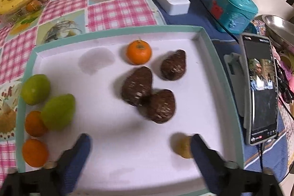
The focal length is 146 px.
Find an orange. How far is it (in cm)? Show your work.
Pixel: (139, 51)
Opposite edges: (126, 56), (151, 48)
Size in the image = √((151 - 126)² + (56 - 48)²) = 26 px
Actual size ≈ 3.5 cm
Distance = focal length · actual size / size in the image = 146 · 3.5 / 26 = 19.7 cm
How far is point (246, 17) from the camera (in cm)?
18.7
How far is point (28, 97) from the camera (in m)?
0.15
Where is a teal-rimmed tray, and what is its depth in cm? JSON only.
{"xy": [229, 100], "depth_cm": 16.0}
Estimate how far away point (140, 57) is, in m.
0.18
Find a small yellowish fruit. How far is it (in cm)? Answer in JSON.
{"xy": [181, 146], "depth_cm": 15.5}
